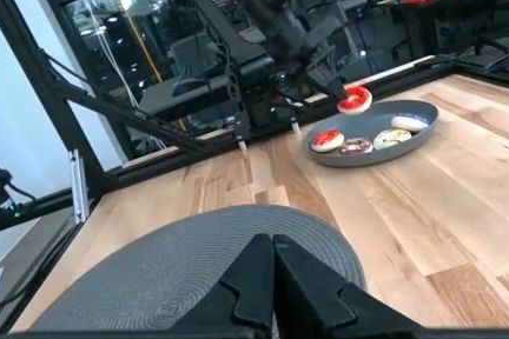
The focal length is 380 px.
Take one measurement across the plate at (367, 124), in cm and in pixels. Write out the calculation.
Real size ≈ 18.5 cm
Edges: (307, 153), (437, 115)
Size in pixels = sqrt((437 - 307)^2 + (153 - 115)^2) = 135 px
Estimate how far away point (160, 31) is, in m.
3.599
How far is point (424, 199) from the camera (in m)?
0.394
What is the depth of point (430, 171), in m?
0.439
